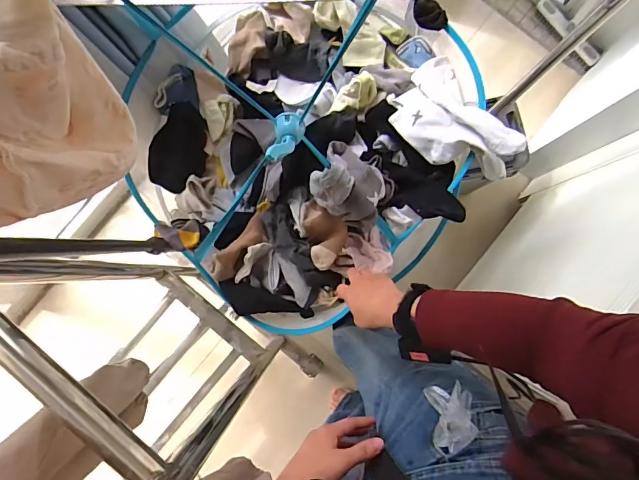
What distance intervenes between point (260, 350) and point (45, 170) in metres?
0.77

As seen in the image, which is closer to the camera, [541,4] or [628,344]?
[628,344]

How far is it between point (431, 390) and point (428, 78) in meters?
0.49

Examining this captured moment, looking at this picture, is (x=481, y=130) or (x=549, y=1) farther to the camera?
(x=549, y=1)

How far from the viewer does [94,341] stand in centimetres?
138.1

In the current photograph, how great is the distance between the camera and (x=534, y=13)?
142.5cm

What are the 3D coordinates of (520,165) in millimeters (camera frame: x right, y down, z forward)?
(466, -173, 1003)

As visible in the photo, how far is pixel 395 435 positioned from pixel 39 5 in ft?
1.70

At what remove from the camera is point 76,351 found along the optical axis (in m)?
1.37

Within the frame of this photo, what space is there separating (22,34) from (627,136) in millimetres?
1081

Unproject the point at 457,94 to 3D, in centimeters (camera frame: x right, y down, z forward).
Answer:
(22.7, -24.0, 71.0)

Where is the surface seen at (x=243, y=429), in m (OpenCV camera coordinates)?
(-0.245, 0.606, 1.384)

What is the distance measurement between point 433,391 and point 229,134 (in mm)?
579

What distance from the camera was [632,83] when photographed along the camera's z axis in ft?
2.91

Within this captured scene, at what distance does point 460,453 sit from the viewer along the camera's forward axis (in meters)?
0.42

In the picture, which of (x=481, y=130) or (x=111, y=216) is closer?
(x=481, y=130)

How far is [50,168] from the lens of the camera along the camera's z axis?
0.24 metres

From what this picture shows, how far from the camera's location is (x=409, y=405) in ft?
1.77

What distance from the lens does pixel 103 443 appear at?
1.242ft

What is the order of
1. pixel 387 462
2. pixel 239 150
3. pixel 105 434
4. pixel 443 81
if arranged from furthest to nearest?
pixel 239 150, pixel 443 81, pixel 387 462, pixel 105 434

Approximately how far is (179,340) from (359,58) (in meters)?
0.68

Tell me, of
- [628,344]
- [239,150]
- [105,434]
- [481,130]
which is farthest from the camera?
[239,150]

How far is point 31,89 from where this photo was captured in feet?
0.73
